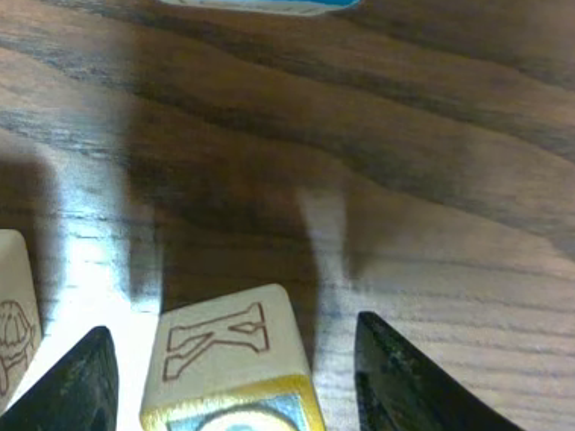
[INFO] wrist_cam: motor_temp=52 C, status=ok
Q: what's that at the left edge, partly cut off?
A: It's a pale block with a dark line drawing on its side.
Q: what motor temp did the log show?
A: 52 C
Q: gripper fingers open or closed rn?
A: open
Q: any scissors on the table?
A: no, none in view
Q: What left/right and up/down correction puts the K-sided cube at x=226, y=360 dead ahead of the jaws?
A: It needs 0.1 cm right and 0.8 cm up.
